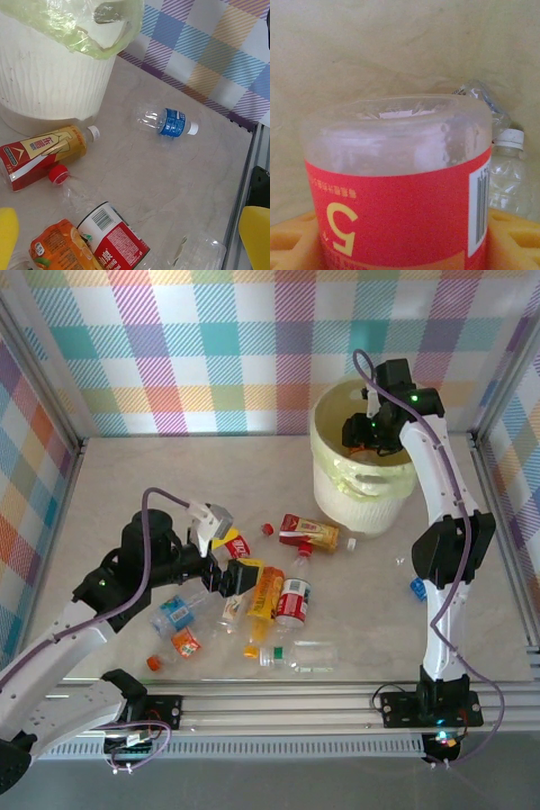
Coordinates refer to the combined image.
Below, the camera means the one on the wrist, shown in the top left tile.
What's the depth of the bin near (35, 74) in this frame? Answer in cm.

Around 31.2 cm.

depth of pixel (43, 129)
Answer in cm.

About 41.1 cm.

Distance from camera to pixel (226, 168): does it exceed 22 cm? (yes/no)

yes

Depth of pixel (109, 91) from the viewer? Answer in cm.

Close to 60.6 cm.

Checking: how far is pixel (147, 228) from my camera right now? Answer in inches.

Its depth is about 14.8 in.

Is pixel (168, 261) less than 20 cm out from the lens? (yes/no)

no

